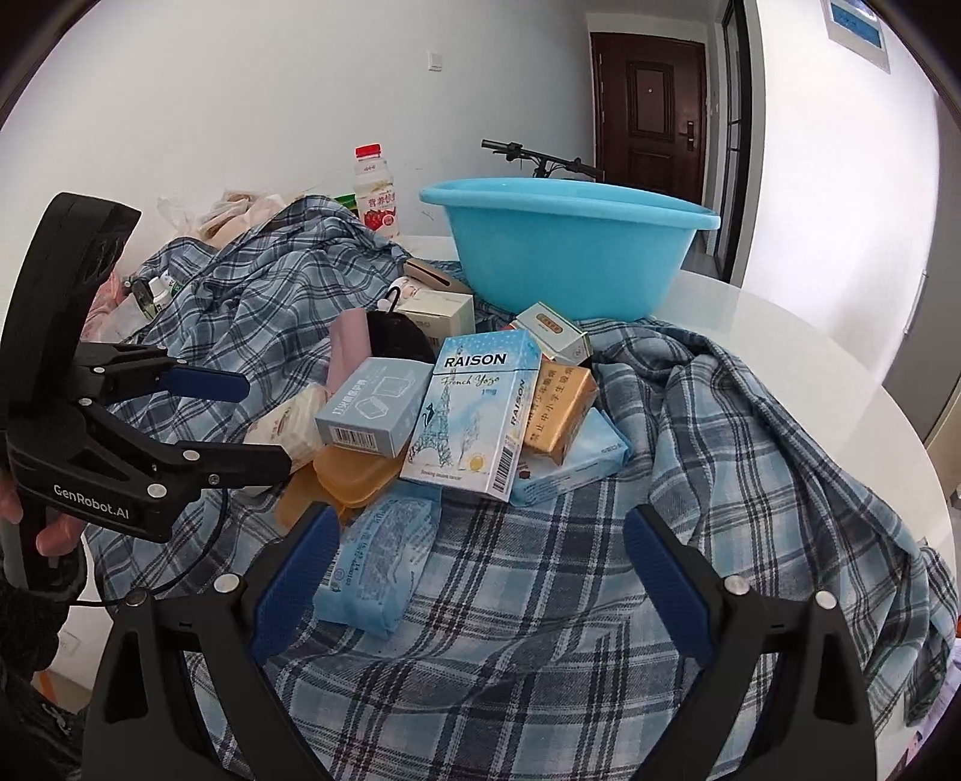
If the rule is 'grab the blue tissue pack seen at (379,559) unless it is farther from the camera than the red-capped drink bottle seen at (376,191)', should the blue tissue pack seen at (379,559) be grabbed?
yes
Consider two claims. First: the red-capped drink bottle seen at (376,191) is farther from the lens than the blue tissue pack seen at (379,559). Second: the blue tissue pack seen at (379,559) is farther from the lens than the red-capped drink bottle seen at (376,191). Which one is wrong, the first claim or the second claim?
the second claim
